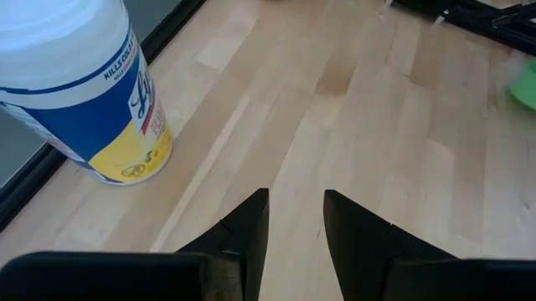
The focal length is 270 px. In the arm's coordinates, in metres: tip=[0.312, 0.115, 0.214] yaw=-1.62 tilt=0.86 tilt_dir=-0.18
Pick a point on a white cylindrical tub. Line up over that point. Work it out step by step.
White cylindrical tub: pixel (79, 92)
Going straight down, the gripper lands at: (251, 264)
Gap right in the picture: about -0.130 m
Gap up in the picture: about 0.085 m
Picture right, in the arm's axes = (cos(yaw), sin(yaw)) = (cos(-1.62), sin(-1.62)) = (-0.049, -0.999)
Picture up, in the arm's axes = (-sin(yaw), cos(yaw)) = (0.999, -0.049)
Move = gap right * picture right + gap up * picture up = -0.130 * (-0.049, -0.999) + 0.085 * (0.999, -0.049) = (0.091, 0.126) m
Goal = tip + move = (0.312, 0.115) + (0.091, 0.126) = (0.403, 0.241) m
Length of the move = sqrt(0.091^2 + 0.126^2) = 0.155 m
Lined up already (within 0.02 m)? 0.155 >= 0.02, so no
